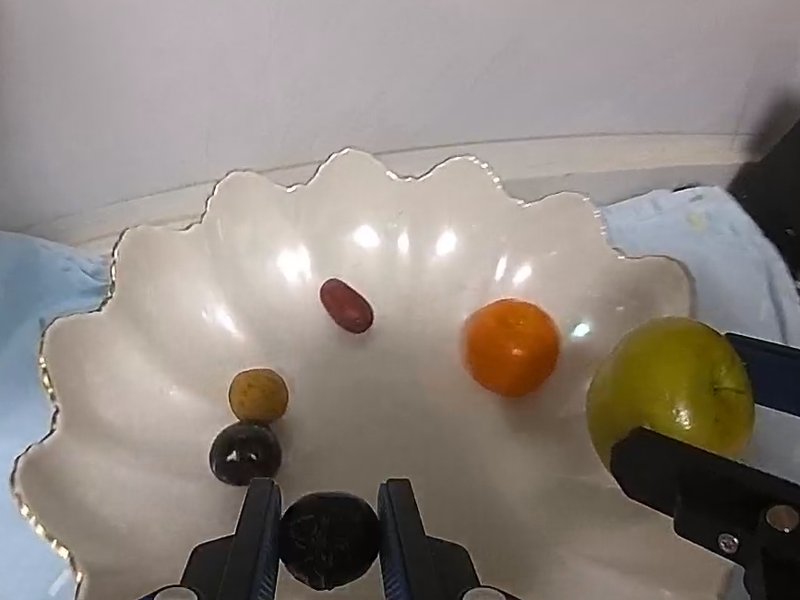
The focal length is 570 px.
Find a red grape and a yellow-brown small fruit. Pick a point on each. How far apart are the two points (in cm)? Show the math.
Red grape: at (347, 306), depth ≈ 27.9 cm
Yellow-brown small fruit: at (257, 395), depth ≈ 23.4 cm
Difference in the image plane ≈ 5.6 cm
Depth difference = 27.9 − 23.4 = 4.5 cm
Distance = √(difference in the image plane² + depth difference²) = √(5.6² + 4.5²) = 7.2 cm
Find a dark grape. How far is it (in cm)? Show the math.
Location: (245, 453)
Edges: (209, 462), (280, 443)
Apparent size = √((280 − 209)² + (462 − 443)²) = 73 px
Actual size ≈ 2.9 cm
Depth = focal length × actual size ÷ apparent size = 570 × 2.9 ÷ 73 = 22.6 cm
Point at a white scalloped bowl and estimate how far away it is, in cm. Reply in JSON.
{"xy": [170, 315], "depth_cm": 25.2}
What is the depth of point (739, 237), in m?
0.310
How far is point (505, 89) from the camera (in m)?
0.289
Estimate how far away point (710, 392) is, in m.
0.114
